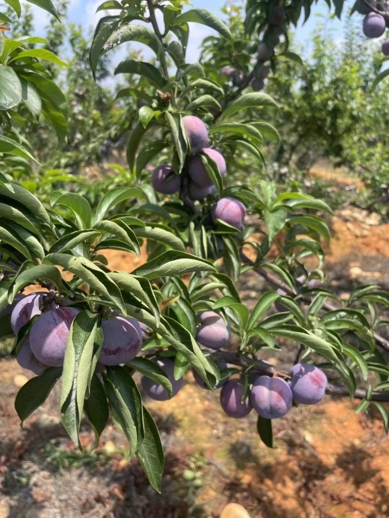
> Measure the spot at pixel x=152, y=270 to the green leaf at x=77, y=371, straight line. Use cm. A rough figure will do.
~13 centimetres
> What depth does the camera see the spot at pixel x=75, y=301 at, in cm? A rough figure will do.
~57 centimetres
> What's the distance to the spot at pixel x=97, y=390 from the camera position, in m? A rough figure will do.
~0.62 metres
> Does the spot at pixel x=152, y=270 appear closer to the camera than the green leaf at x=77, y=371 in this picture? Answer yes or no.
No
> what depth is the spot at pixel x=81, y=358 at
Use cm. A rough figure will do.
~49 centimetres
